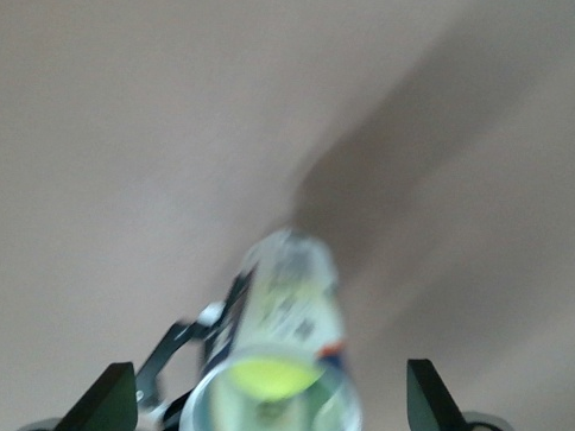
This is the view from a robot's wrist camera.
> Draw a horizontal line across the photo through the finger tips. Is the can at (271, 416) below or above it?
The can at (271, 416) appears below the finger tips in the photo.
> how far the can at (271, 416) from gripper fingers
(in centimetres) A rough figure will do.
I'd put it at 14 centimetres.
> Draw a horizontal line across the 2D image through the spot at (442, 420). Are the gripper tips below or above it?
In the 2D image, the gripper tips are above the spot at (442, 420).
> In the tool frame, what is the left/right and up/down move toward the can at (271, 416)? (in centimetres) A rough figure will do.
Shift 1 centimetre left and 9 centimetres down.
